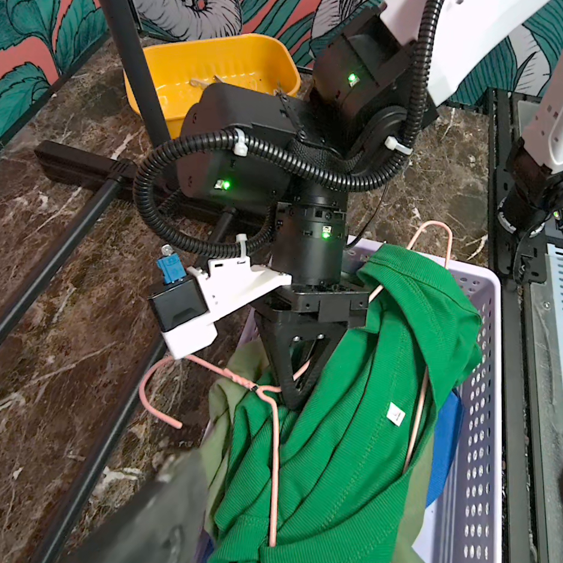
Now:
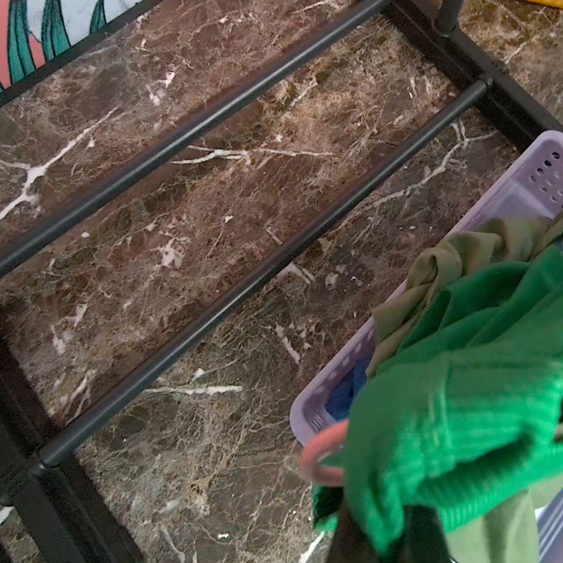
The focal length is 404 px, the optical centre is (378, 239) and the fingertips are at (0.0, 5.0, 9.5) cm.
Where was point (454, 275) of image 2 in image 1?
[244, 392]
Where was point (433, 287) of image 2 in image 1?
[231, 410]
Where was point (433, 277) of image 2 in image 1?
[227, 403]
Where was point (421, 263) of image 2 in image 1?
[217, 394]
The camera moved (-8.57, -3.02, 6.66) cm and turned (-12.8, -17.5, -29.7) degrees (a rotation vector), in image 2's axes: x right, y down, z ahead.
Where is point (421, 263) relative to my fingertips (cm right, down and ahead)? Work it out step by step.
In image 1: (217, 394)
Lens distortion: small
Without the rotation = (217, 394) rotated by (12.8, 17.5, 29.7) degrees = (321, 234)
Parallax in x = 321 − 421 = -100 px
Pixels from centre = 321 − 378 = -57 px
Depth = (focal length × move right − pixels from centre × move ahead) / parallax = (404 × (-8.57) − (-57) × 6.66) / (-100) = (-3462.28 − (-379.62)) / (-100) = -3082.66 / (-100) = 30.8 cm
Right of the camera = (x − centre x) × depth / focal length = (421 − 378) × 30.8 / 404 = 3.3 cm
Down from the camera = (y − centre y) × depth / focal length = (263 − 239) × 30.8 / 404 = 1.8 cm
From the fingertips = (right, down, depth) − fingertips = (3.3, 1.8, 30.8) − (0.0, 5.0, 9.5) = (3.3, -3.2, 21.3) cm
Would closing now pinch that exact spot? no
